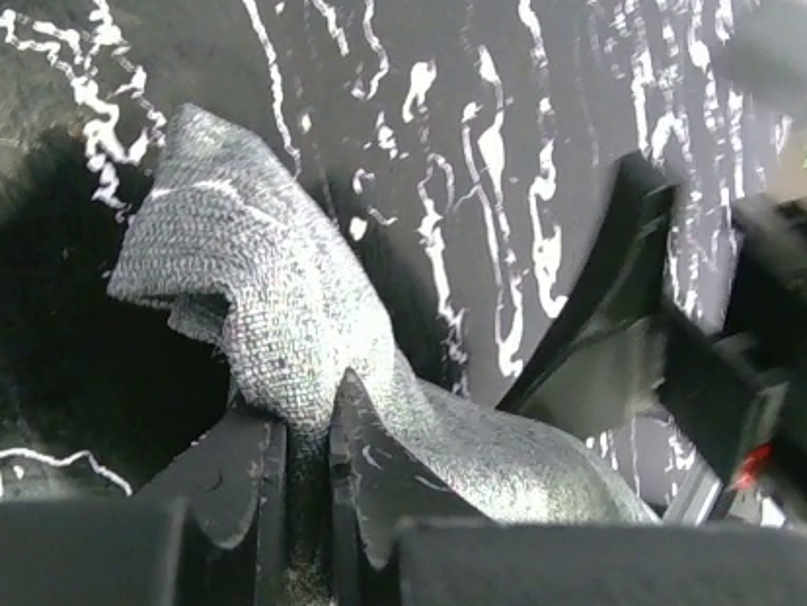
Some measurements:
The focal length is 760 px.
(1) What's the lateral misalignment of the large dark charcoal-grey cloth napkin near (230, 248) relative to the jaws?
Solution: left by 0.5 inches
